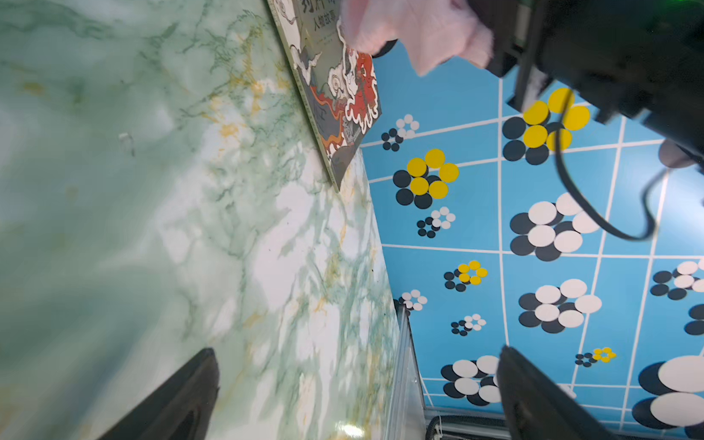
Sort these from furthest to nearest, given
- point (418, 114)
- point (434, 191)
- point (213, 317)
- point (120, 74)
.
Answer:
point (434, 191), point (418, 114), point (213, 317), point (120, 74)

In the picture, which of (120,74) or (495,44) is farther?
(495,44)

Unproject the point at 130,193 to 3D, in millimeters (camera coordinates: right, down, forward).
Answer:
(-73, -9, 95)

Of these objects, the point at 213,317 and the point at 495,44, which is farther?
the point at 495,44

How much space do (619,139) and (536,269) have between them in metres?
0.200

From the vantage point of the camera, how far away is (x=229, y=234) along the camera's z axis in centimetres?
13.6

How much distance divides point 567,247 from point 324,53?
430mm

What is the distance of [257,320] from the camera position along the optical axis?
15.3 centimetres

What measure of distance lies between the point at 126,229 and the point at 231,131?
66mm

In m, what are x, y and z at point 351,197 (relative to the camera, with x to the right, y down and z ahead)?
(0.000, -0.024, 0.308)

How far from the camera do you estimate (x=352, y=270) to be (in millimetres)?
297

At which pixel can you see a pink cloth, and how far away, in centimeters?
[412,13], 16.3 centimeters

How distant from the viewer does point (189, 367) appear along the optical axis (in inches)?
3.37

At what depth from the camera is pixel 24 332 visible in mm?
71

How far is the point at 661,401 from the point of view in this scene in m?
0.504

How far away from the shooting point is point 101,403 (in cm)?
8.6

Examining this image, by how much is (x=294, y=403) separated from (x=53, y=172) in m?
0.164

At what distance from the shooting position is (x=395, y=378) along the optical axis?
436 mm
